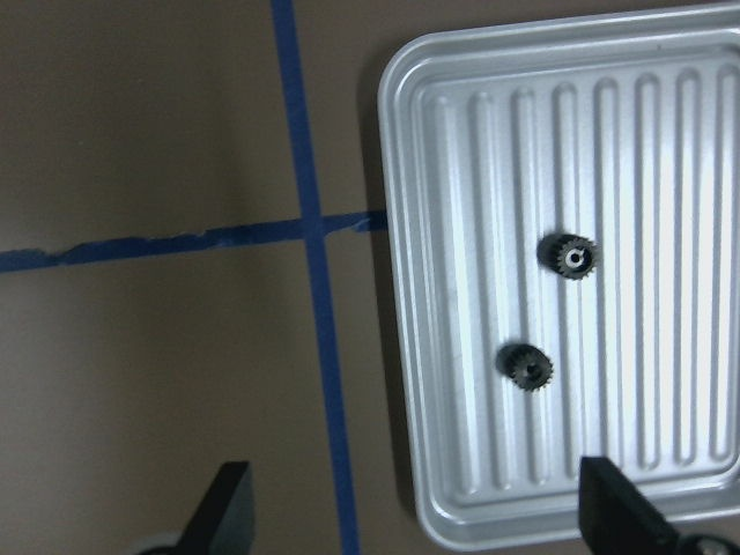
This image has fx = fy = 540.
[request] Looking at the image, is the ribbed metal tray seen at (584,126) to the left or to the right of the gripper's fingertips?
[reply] right
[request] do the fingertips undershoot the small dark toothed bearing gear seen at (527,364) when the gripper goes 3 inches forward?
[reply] yes
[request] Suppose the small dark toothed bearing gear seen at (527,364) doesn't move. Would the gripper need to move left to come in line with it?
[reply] no
